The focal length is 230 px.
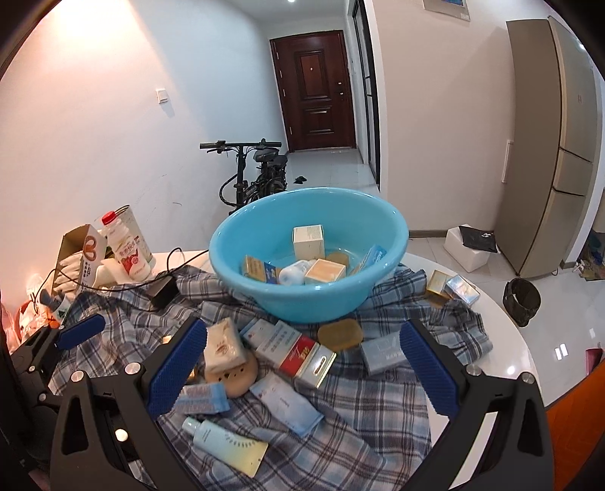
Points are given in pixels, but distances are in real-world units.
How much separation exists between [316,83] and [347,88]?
516 mm

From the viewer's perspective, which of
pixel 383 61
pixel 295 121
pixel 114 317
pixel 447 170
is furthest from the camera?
pixel 295 121

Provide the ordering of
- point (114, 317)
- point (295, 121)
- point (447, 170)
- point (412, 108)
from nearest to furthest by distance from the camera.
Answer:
point (114, 317) → point (412, 108) → point (447, 170) → point (295, 121)

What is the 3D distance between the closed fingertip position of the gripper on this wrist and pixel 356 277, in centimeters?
12.2

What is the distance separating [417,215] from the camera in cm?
148.3

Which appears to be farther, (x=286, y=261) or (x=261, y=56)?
(x=261, y=56)

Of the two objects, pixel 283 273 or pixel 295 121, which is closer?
pixel 283 273

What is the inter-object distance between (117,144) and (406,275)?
4.020 feet

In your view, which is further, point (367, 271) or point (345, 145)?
point (345, 145)

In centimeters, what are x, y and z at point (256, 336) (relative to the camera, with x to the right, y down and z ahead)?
(-6.4, 12.0, 31.2)

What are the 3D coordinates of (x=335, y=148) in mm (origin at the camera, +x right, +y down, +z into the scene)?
(599, -1816, 3771)

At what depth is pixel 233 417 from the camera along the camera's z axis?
9.29 inches

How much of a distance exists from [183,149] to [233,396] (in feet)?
4.744

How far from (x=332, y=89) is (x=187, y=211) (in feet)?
10.560

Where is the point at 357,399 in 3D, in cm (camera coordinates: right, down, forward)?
(7.0, 18.4, 24.2)

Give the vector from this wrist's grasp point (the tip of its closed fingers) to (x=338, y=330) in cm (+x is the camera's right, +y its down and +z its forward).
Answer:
(5.0, 7.1, 17.4)

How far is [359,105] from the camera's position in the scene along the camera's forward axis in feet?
9.069

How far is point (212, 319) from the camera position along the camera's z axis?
13.36 inches

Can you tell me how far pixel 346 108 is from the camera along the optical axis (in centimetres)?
327.3

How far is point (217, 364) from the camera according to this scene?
264 millimetres

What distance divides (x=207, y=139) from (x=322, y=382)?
1.737 meters

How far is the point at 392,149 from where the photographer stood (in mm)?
1229

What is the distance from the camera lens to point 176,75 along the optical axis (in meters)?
1.005

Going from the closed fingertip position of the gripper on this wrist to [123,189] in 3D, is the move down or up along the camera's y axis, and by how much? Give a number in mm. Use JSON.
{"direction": "up", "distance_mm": 330}

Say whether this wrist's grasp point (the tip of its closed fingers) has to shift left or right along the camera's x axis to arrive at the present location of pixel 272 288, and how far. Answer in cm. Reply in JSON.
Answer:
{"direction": "left", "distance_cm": 3.0}

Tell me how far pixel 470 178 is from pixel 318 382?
162.2 centimetres

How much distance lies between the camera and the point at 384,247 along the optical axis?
34.6cm
